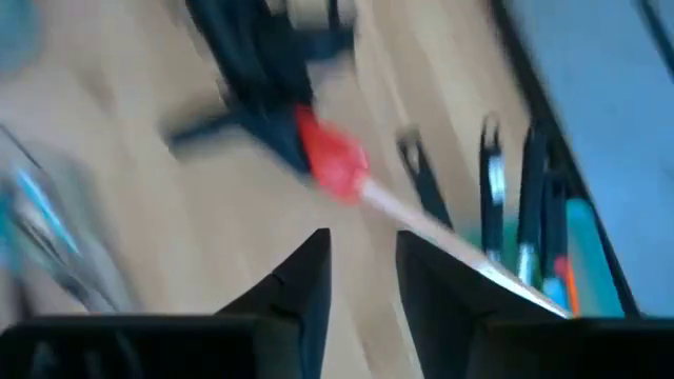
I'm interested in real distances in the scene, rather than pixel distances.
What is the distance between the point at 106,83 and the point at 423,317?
448 mm

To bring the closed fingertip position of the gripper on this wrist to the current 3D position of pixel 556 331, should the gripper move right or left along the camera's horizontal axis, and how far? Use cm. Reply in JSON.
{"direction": "right", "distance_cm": 1.7}

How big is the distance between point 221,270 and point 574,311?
403 mm

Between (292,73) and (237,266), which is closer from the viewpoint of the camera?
(292,73)

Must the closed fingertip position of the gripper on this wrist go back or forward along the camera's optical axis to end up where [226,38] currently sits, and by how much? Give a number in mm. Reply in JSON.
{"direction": "forward", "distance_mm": 125}

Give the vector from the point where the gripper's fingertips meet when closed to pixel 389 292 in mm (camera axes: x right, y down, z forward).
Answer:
(50, 99, 281)

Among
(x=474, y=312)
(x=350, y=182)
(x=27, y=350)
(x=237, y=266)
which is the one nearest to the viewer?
(x=27, y=350)

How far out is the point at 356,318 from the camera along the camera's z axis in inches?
15.15

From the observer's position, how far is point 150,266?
376 mm

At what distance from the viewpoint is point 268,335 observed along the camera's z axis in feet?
0.12

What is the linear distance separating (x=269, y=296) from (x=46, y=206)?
0.43 m

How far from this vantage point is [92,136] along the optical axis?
38.6cm

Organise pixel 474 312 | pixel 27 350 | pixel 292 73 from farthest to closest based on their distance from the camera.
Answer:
pixel 292 73
pixel 474 312
pixel 27 350

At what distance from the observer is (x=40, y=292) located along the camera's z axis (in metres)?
0.36

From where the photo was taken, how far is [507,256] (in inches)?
14.39

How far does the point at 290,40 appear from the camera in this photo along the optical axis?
240 mm

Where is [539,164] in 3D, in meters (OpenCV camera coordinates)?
(0.196, -0.023, 0.327)

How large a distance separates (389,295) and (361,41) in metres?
0.30

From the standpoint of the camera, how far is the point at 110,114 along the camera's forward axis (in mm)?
389

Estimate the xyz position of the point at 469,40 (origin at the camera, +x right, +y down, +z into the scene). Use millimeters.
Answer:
(166, -184, 423)

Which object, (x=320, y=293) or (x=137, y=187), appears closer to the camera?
(x=320, y=293)

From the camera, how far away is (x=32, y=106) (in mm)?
385

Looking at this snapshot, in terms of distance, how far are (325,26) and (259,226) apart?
231 mm

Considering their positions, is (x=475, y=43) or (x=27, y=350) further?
(x=475, y=43)

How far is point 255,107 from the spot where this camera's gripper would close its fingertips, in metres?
0.18

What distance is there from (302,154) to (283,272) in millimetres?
227

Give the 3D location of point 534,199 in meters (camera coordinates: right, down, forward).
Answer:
(0.189, 0.010, 0.324)
